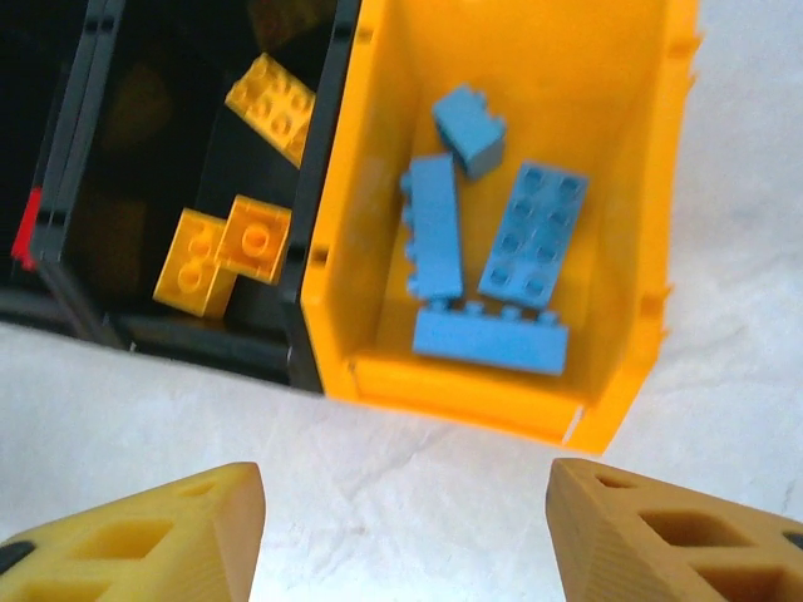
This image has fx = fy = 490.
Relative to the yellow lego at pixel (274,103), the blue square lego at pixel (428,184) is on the right in the image.
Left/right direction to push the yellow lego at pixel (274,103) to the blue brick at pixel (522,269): right.
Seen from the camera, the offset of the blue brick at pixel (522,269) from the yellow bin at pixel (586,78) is 2.9 cm left, 8.5 cm down and 0.2 cm forward.
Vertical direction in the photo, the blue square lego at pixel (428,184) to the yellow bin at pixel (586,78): up.
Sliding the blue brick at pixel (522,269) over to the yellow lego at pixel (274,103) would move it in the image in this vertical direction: up.
